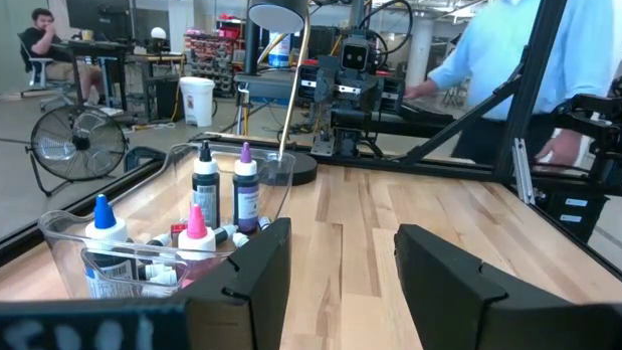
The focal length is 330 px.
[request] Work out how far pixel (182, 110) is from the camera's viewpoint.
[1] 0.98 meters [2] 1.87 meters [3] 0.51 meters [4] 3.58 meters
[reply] [4]
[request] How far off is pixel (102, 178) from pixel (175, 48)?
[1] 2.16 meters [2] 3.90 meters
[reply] [1]
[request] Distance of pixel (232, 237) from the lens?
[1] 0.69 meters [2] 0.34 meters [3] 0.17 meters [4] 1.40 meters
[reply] [2]
